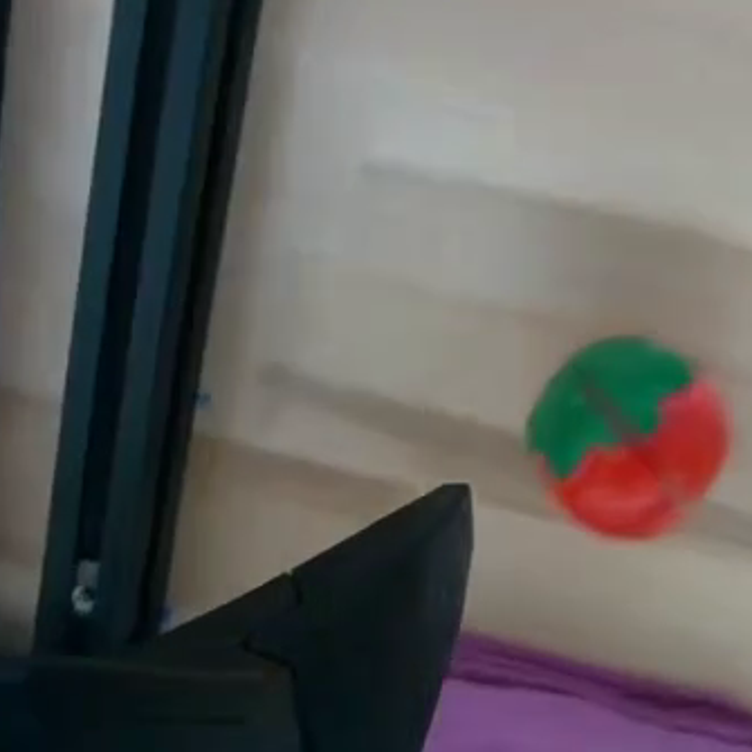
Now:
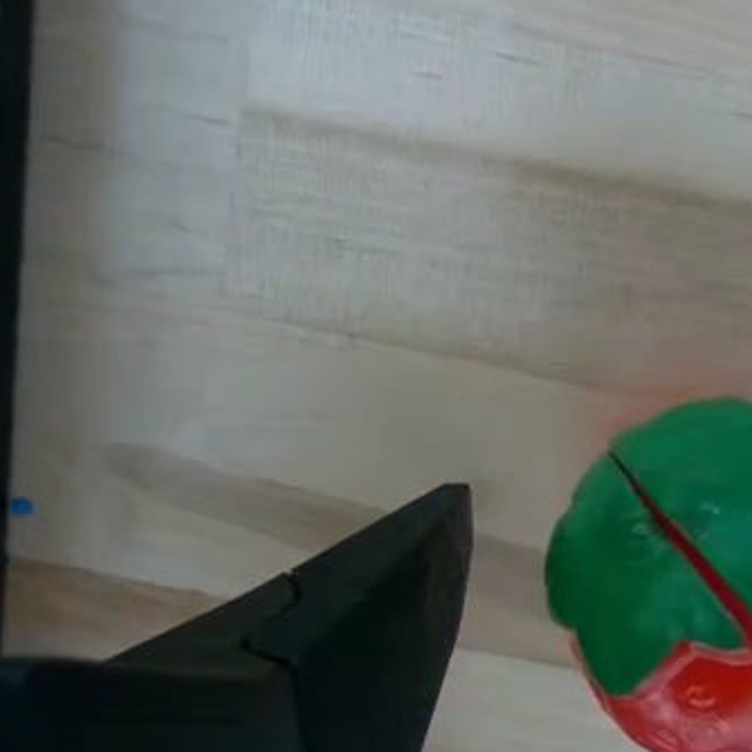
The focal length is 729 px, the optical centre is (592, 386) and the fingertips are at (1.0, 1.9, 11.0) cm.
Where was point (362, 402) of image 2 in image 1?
[419, 337]
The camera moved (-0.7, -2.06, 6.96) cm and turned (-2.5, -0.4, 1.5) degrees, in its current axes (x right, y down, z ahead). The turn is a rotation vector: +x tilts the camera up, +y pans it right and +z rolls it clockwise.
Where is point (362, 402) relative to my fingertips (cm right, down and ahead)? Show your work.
Same point in image 1: (419, 337)
Lens distortion: small
Without the rotation = (419, 337) rotated by (2.5, 0.4, -1.5) degrees = (422, 310)
Parallax in y = 310 - 402 = -92 px
Pixels from centre = 310 - 386 = -76 px
Depth = (focal length * move down - pixels from centre * move ahead) / parallax = (729 * (-2.06) - (-76) * 6.96) / (-92) = (-1501.74 - (-528.96)) / (-92) = -972.78 / (-92) = 10.6 cm
Right of the camera = (x - centre x) * depth / focal length = (362 - 592) * 10.6 / 729 = -3.3 cm
Down from the camera = (y - centre y) * depth / focal length = (402 - 386) * 10.6 / 729 = 0.2 cm
From the fingertips = (right, down, depth) - fingertips = (-3.3, 0.2, 10.6) - (1.0, 1.9, 11.0) = (-4.3, -1.7, -0.4) cm
Between the fingers? maybe
